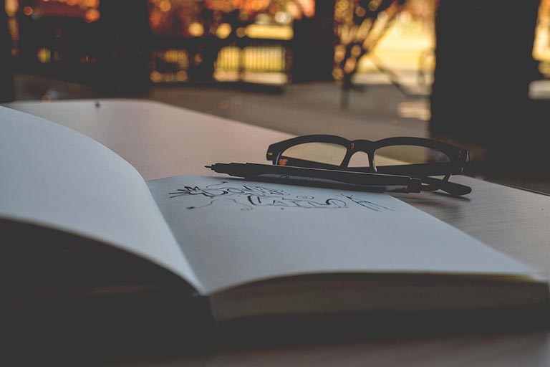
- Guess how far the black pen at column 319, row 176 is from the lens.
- About 22.9 in
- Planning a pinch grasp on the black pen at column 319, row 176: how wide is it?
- About 0.4 in
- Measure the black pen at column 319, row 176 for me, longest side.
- About 5.1 in
